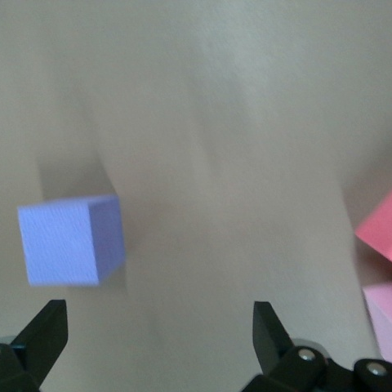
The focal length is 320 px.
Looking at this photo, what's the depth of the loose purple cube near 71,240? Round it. Depth: 9 inches.
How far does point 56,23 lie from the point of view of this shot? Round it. About 11 inches.
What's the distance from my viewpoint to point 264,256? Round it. About 11 inches from the camera.
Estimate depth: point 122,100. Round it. Somewhere near 11 inches.
